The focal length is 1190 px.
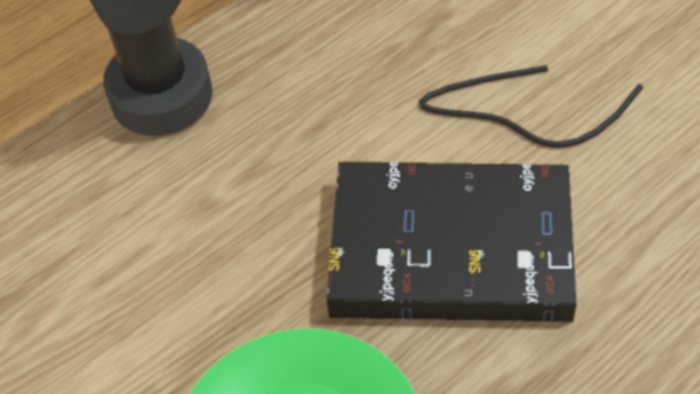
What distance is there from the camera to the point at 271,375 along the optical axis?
822mm

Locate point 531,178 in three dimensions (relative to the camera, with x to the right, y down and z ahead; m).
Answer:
(0.135, -0.013, 0.878)

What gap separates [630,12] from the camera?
0.999 metres

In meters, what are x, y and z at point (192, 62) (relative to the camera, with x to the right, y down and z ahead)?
(-0.125, -0.107, 0.951)

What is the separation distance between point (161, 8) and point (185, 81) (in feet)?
0.319

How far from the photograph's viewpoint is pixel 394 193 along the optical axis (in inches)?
34.58

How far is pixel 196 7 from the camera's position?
2129 mm

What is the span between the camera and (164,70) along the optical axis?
91.8 centimetres

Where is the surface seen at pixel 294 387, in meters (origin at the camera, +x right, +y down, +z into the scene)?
(-0.038, 0.130, 0.820)

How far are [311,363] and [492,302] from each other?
13.2 cm

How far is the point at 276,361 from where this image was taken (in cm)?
82.5

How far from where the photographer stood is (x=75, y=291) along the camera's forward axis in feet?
2.886

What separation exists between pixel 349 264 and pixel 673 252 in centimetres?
24.0

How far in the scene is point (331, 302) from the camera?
834mm

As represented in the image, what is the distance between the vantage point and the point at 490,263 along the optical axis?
839 mm
